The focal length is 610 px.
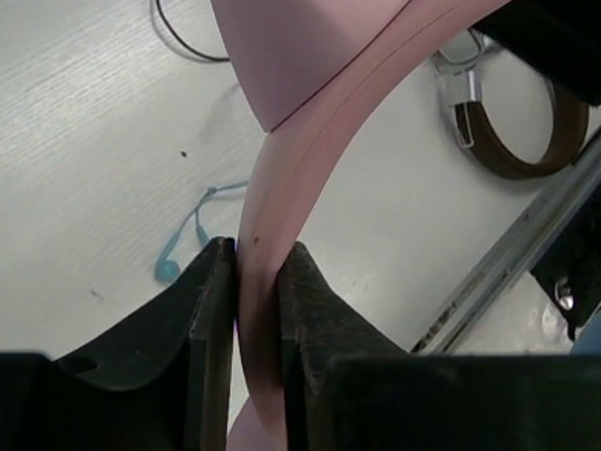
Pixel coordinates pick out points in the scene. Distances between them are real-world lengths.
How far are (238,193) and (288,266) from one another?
335 mm

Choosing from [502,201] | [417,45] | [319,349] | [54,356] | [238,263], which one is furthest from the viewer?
[502,201]

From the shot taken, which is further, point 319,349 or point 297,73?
point 297,73

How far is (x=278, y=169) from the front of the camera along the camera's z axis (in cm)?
11.7

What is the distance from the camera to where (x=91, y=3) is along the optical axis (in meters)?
0.425

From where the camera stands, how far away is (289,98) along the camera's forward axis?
0.379ft

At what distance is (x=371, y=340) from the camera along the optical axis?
0.087m

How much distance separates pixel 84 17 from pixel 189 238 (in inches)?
6.96

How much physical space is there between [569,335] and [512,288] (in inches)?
3.02

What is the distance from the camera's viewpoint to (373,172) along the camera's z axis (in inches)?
19.91

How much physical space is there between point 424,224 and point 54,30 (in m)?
0.328

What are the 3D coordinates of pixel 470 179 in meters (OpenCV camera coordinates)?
(0.152, -0.041, 0.546)

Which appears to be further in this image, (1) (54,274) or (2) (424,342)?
(2) (424,342)

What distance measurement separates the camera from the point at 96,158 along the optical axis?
0.413 meters

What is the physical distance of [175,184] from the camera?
0.435 metres

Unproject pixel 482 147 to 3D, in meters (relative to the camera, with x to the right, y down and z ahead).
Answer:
(0.157, -0.068, 0.523)

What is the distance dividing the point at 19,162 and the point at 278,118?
12.93 inches

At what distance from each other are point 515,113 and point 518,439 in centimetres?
59.0

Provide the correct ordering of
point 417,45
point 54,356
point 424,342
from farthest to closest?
point 424,342 > point 54,356 > point 417,45

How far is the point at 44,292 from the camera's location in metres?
0.390

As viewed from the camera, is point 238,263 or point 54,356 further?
point 54,356

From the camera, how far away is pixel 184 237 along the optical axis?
0.433 m

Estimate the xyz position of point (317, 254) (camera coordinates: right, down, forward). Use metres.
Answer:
(0.013, 0.022, 0.475)
